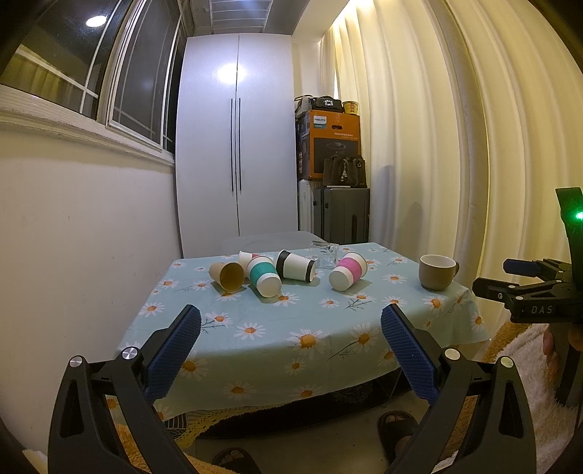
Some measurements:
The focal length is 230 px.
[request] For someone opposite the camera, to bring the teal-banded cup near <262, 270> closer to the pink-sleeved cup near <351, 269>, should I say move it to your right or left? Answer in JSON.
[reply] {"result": "left"}
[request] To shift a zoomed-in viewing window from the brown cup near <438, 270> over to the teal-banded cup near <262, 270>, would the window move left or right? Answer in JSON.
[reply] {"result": "left"}
